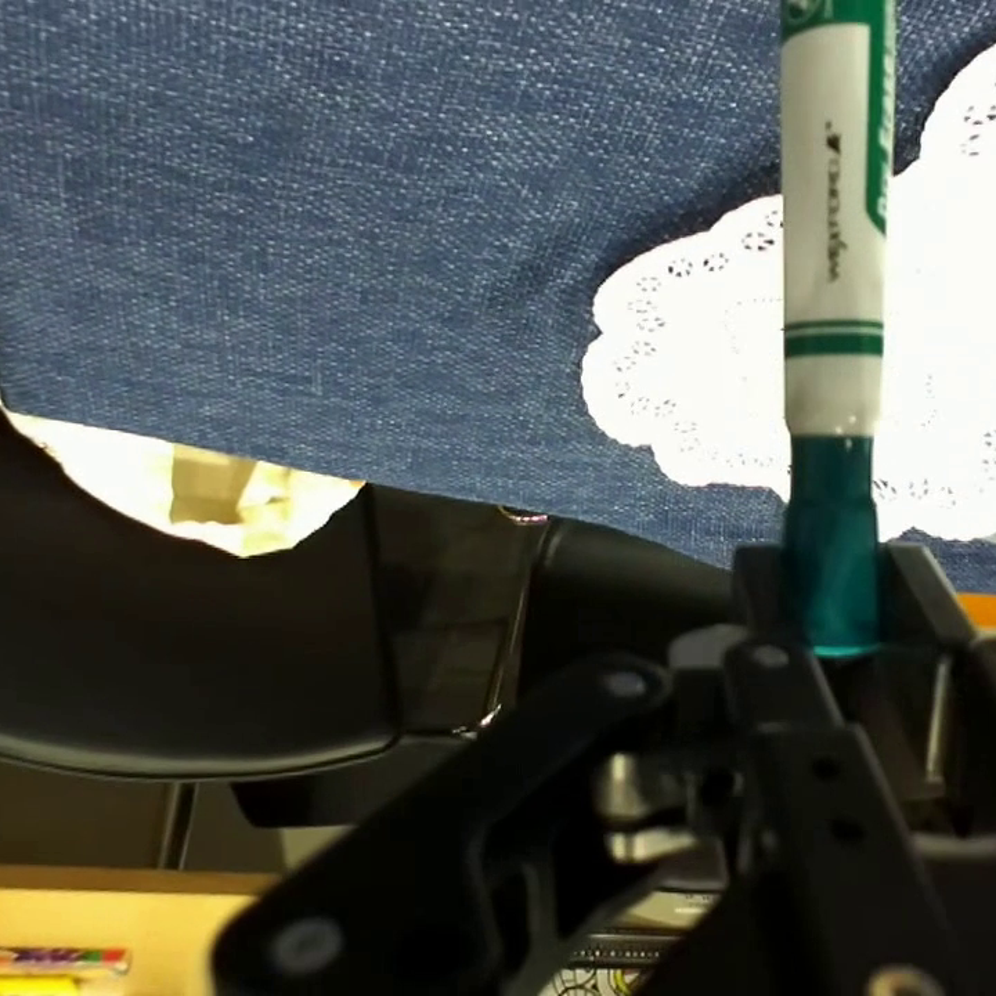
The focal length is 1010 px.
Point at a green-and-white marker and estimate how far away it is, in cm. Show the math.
Location: (836, 91)
Edges: (785, 326), (882, 328)
Size in the image = sqrt((882 - 785)^2 + (328 - 326)^2) = 97 px
Physical size ≈ 1.5 cm
Depth = focal length * physical size / size in the image = 1010 * 1.5 / 97 = 15.6 cm
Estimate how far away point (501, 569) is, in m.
2.078
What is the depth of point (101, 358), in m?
0.482
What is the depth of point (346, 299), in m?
0.458
